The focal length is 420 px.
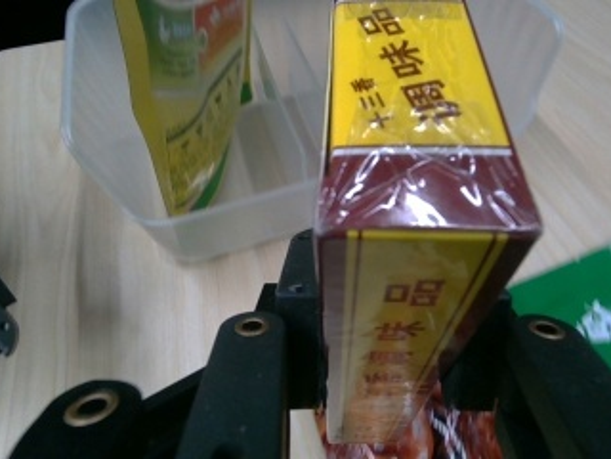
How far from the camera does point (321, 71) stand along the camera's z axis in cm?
30.7

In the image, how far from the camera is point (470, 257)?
47 millimetres

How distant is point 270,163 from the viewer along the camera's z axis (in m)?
0.282

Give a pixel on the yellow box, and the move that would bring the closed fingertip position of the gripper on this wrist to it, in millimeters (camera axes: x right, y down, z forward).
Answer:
(421, 220), offset (-4, -7, -67)

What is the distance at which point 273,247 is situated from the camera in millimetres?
242

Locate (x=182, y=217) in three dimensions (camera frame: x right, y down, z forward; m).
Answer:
(-0.055, -0.006, 0.193)

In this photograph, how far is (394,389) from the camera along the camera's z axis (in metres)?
0.082

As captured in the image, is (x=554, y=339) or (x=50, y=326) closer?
(x=554, y=339)

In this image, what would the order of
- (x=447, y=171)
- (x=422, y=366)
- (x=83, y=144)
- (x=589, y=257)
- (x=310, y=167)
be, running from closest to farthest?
(x=447, y=171) < (x=422, y=366) < (x=83, y=144) < (x=589, y=257) < (x=310, y=167)

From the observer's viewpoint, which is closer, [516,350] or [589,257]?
[516,350]

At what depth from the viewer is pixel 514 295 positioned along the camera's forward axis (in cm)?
20.7

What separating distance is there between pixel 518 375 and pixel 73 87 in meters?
0.209

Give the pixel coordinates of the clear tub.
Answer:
(207,224)

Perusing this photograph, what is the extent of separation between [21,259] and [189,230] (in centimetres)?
12.2

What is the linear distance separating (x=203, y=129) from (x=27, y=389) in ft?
0.493

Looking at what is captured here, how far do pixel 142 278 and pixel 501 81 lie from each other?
24.3 cm

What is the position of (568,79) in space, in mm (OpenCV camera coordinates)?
(208, -119, 313)

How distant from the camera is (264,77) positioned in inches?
11.92

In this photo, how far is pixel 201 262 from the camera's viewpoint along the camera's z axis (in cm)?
24.0
